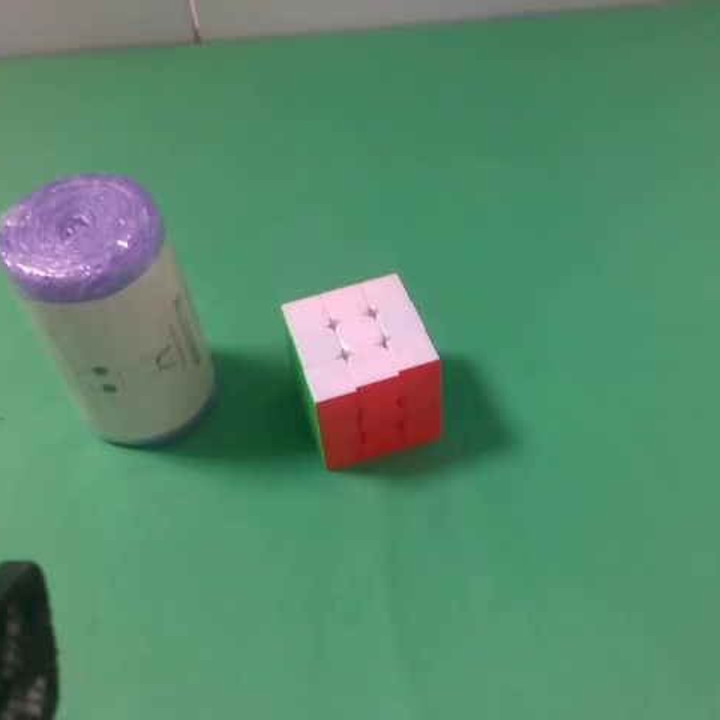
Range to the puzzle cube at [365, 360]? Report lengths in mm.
Depth: 382 mm.

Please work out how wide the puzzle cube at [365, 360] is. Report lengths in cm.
It measures about 6 cm.

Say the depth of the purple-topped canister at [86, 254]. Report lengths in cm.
Somewhere near 35 cm.

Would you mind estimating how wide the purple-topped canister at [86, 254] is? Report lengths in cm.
Maybe 6 cm.

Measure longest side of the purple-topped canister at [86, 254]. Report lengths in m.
I'd put the purple-topped canister at [86, 254] at 0.13 m.

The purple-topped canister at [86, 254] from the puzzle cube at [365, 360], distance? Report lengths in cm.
Around 12 cm, point to point.

